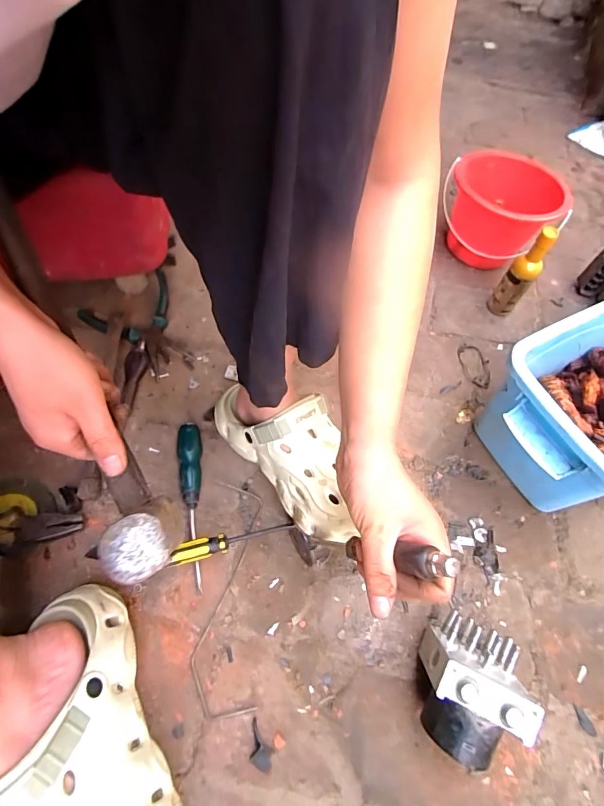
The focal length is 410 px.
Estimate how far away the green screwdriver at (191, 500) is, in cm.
49.4
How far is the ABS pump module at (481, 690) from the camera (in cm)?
39.2
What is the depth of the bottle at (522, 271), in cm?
63.4
